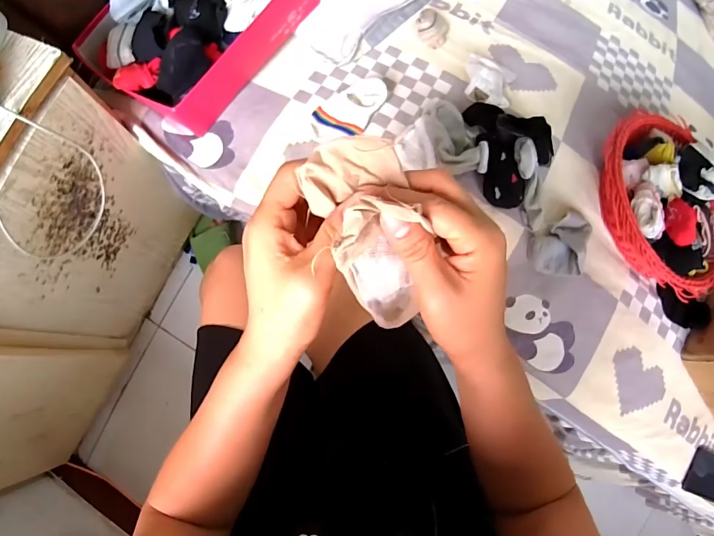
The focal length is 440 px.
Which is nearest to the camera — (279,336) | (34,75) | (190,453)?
(279,336)

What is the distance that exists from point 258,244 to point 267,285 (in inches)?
0.99

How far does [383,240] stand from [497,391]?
0.413 ft

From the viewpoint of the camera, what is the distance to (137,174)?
0.63m

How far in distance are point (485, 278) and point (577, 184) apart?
476mm

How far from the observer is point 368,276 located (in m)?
0.27

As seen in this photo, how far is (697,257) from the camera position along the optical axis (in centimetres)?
50.3

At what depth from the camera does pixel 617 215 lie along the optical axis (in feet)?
1.72

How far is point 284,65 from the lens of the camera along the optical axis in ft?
1.98

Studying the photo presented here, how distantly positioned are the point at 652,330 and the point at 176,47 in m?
0.79

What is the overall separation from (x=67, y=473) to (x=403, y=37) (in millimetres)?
1199

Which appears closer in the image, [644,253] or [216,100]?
[644,253]

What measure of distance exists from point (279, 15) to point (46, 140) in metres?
0.35

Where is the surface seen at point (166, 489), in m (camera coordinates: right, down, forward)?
(-0.155, 0.184, 0.303)

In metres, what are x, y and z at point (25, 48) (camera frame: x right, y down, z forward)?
(-0.372, -0.269, 0.351)

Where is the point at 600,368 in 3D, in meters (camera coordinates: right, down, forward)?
(0.365, 0.139, 0.562)

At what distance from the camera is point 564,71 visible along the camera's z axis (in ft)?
2.17

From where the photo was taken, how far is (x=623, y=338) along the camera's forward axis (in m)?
0.57

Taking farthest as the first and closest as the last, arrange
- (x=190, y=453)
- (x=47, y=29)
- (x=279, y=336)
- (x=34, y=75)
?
(x=47, y=29), (x=34, y=75), (x=190, y=453), (x=279, y=336)

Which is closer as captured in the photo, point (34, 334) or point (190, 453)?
point (190, 453)

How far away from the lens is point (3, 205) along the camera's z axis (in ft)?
1.25

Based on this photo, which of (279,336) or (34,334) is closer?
(279,336)

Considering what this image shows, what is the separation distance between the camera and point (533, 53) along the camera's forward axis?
66.9 centimetres
